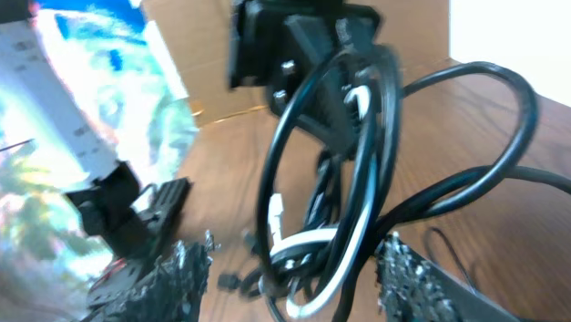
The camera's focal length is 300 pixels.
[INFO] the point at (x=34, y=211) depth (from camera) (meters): 1.150
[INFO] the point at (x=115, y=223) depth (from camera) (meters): 0.424
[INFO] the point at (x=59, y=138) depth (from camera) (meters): 0.348
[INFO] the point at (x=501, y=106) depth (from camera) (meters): 0.577
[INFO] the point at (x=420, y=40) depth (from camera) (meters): 0.846
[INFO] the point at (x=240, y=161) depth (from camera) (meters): 0.686
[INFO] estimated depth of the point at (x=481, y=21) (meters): 0.694
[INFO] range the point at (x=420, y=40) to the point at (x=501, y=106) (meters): 0.361
